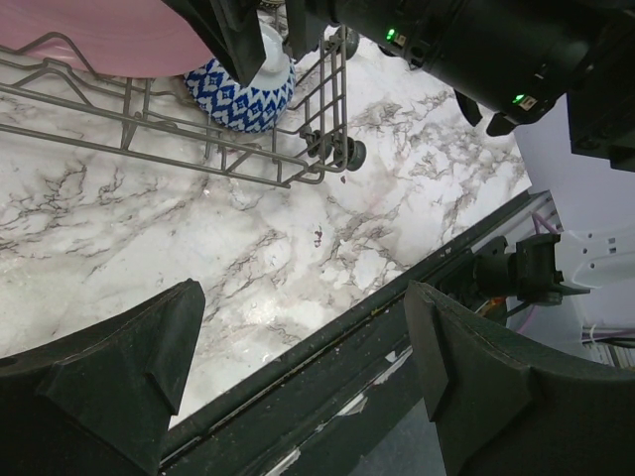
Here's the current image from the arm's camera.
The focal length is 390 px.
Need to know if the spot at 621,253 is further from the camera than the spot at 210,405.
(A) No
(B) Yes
B
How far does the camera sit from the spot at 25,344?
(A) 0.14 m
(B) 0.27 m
B
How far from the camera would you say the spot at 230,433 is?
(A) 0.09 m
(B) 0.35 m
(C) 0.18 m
B
